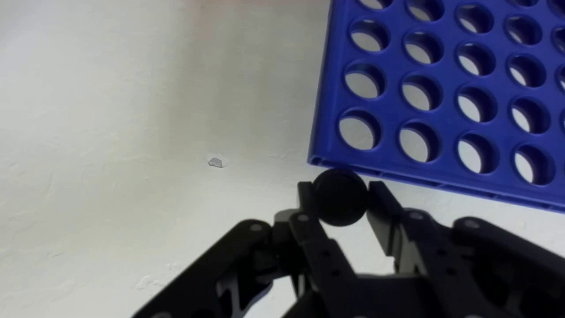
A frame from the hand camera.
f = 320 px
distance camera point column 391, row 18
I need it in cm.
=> Roughly 19.9 cm.
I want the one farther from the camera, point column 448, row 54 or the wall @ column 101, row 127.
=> The wall @ column 101, row 127.
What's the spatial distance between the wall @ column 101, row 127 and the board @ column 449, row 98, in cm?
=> Roughly 27.4 cm.
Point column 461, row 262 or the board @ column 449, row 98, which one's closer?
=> Point column 461, row 262.
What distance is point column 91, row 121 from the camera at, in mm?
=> Roughly 284 mm.
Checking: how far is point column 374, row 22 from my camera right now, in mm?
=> Roughly 198 mm.
